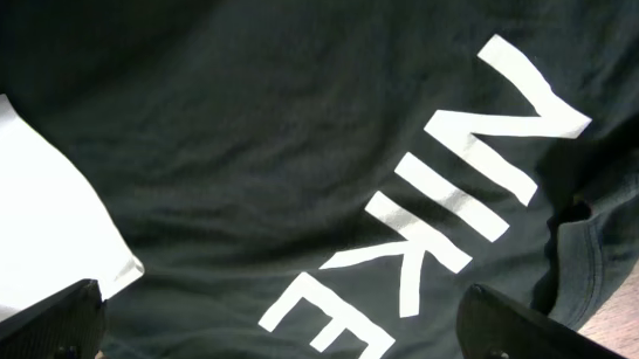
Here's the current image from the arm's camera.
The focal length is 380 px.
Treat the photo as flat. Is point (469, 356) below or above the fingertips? Below.
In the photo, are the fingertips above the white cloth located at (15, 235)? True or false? False.
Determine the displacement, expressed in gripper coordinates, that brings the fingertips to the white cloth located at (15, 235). Left by 16.4 centimeters; down by 6.6 centimeters; forward by 11.9 centimeters.
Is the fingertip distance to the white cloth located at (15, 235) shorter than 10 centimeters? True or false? False.
